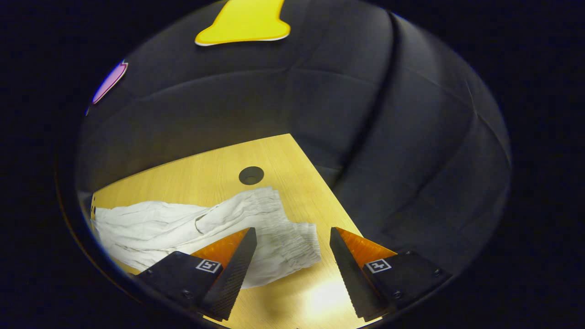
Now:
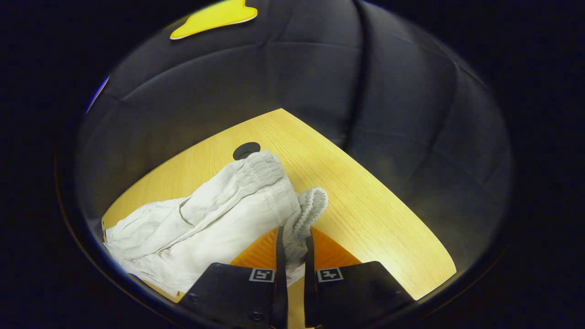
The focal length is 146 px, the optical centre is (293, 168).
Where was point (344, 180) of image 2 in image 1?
[323, 217]
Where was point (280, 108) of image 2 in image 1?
[288, 134]
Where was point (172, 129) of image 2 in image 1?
[186, 134]
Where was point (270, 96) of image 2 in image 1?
[282, 120]
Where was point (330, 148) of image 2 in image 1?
[320, 187]
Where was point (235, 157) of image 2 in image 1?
[240, 178]
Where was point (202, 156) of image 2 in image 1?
[209, 166]
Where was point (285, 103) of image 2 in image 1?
[294, 129]
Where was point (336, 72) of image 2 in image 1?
[349, 107]
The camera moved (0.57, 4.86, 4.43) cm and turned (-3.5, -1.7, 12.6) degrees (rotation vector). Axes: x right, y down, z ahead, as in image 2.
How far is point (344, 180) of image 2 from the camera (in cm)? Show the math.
In image 1: (323, 217)
Lens distortion: too large to triangulate
Depth by eye ≈ 19.3 cm
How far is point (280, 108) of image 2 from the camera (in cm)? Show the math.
In image 1: (288, 134)
Lens distortion: too large to triangulate
Depth by eye ≈ 36.6 cm
